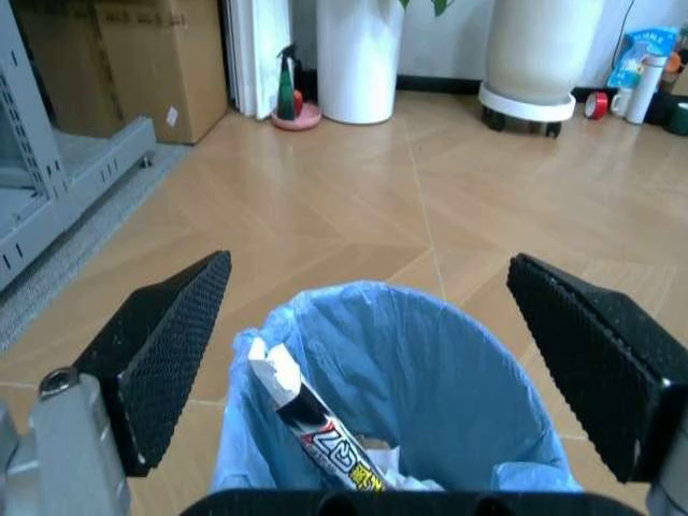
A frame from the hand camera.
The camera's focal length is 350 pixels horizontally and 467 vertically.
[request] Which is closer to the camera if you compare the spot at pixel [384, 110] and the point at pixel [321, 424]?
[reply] point at pixel [321, 424]
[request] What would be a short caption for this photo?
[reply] Gripper above a lined trash bin
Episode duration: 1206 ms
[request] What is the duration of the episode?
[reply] The episode lasts 1206 ms.
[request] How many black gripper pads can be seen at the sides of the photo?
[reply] There are two black gripper pads.
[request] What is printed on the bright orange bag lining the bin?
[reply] The bin's bag is blue, not orange.
